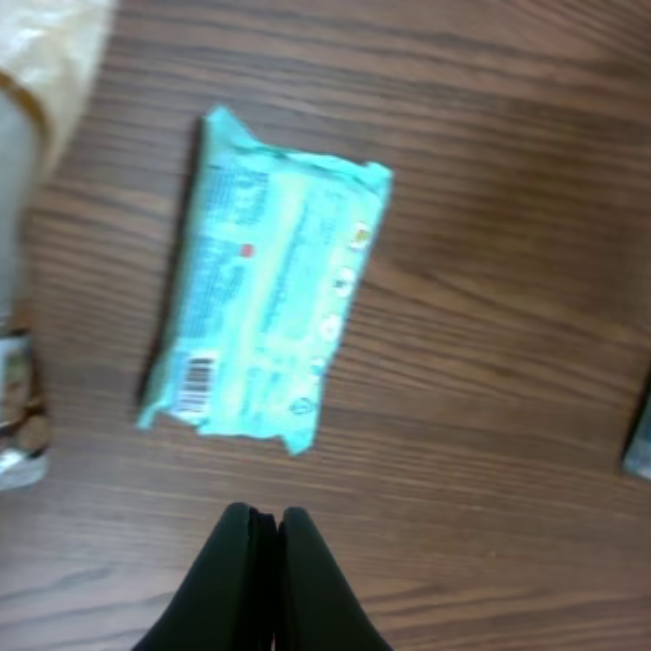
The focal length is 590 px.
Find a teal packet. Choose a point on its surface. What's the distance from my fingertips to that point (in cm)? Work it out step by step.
Where the fingertips would meet: pixel (260, 534), depth: about 9.5 cm
Teal packet: pixel (286, 208), depth: about 22.5 cm
Forward = object depth - fingertip depth = 22.5 - 9.5 = 13.0 cm
Right of the fingertips: about 0.9 cm
Down from the fingertips: about -7.9 cm
Straight-line distance = sqrt(forward^2 + right^2 + down^2) = sqrt(13.0^2 + 0.9^2 + (-7.9)^2) = 15.2 cm
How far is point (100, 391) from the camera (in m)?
0.246
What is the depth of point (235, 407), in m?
0.246
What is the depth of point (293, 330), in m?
0.240
